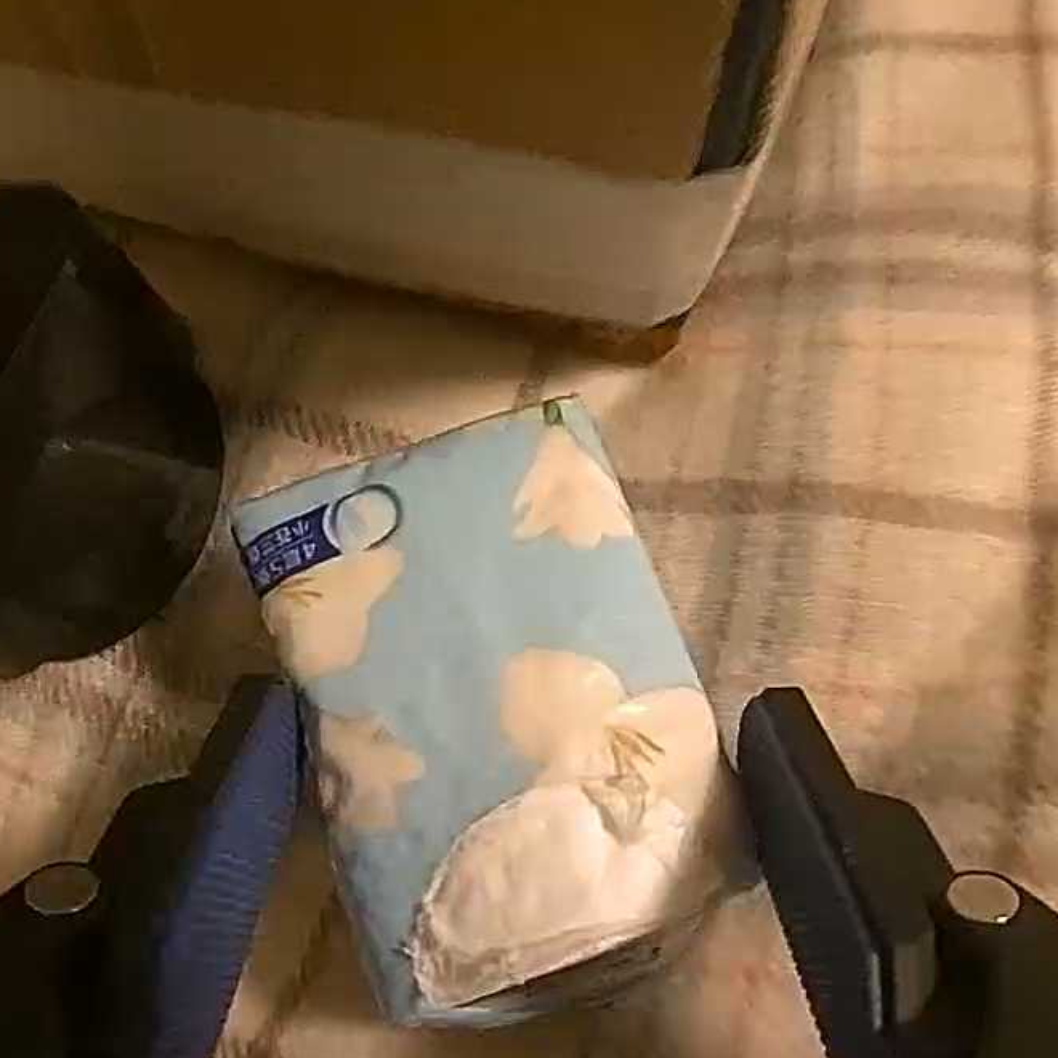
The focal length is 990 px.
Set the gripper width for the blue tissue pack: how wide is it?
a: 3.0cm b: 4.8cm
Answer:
b
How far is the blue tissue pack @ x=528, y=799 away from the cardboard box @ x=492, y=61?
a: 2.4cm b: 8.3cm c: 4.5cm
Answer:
b
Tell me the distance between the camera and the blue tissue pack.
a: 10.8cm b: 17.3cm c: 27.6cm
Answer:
a
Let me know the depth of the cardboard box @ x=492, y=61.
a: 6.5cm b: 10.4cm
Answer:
b
